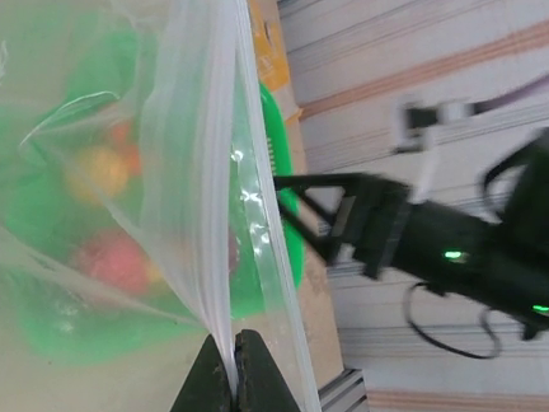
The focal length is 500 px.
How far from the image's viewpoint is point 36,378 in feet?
1.251

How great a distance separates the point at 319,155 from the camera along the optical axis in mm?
918

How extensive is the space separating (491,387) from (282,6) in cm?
73.8

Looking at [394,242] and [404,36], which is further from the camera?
[404,36]

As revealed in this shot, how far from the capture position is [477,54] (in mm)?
777

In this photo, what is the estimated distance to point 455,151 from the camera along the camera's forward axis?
80.1 centimetres

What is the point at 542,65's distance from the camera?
0.737m

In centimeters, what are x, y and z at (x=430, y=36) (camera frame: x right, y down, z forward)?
(25.0, -27.4, 81.1)

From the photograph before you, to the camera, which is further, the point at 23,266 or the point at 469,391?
the point at 469,391

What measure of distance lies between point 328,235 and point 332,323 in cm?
52.9

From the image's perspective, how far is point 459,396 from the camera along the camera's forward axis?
32.06 inches

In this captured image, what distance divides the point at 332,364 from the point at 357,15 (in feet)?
1.936

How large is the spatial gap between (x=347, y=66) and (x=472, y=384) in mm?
555

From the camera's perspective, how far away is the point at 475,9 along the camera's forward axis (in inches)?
30.49

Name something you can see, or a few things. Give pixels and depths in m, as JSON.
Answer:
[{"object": "zip-top bag", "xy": [52, 148], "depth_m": 0.376}]

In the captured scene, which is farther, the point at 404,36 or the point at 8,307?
the point at 404,36

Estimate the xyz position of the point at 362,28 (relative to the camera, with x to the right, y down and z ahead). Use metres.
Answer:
(0.153, -0.308, 0.865)

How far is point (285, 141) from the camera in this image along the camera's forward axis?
615mm
